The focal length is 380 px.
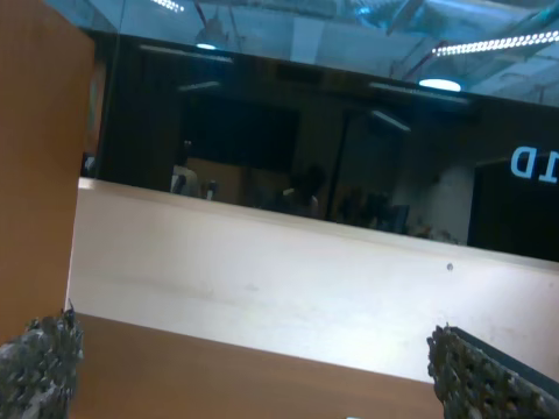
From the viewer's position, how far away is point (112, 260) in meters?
1.06

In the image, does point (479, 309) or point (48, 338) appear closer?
point (48, 338)

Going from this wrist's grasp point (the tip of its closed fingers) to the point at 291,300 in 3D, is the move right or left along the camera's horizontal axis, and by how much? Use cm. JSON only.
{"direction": "right", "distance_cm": 3.8}

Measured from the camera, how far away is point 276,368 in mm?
972

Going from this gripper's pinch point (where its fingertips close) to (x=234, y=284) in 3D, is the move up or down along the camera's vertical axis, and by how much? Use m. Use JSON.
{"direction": "down", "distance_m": 0.178}

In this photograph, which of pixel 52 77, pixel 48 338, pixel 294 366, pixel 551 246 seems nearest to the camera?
pixel 48 338

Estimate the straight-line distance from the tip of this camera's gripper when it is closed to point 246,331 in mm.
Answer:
1024

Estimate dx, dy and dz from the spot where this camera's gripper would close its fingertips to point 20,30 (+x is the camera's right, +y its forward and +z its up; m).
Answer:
(-0.497, 0.609, 0.380)

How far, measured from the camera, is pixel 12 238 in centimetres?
77.7

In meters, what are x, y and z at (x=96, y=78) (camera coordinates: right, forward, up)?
(-0.518, 1.039, 0.369)

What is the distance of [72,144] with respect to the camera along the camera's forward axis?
0.96 m

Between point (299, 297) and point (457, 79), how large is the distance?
2.591 ft

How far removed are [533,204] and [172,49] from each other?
1.11 m

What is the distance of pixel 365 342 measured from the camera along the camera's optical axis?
106.3cm

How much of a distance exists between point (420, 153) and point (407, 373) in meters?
0.62

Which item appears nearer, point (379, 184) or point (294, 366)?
point (294, 366)

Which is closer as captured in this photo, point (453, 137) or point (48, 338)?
point (48, 338)

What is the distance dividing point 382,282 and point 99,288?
80.0 centimetres

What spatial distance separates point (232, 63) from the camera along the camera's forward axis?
1.07m

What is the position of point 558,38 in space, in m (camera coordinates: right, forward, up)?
(0.809, 1.126, 0.496)

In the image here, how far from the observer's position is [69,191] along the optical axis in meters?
0.99

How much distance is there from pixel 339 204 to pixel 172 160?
1.610 ft

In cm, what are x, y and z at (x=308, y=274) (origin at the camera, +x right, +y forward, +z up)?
(7.8, 105.9, -18.0)

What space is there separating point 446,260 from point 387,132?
0.39 meters

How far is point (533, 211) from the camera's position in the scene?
3.542 ft

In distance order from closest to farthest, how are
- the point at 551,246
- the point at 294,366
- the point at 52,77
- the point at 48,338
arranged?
the point at 48,338 → the point at 52,77 → the point at 294,366 → the point at 551,246

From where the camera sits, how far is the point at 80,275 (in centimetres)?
105.8
